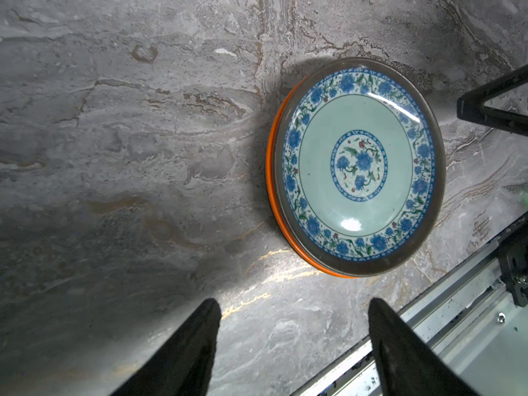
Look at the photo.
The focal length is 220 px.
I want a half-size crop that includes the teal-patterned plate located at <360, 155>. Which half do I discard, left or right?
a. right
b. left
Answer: b. left
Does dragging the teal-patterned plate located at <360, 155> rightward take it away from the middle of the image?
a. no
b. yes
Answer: b. yes
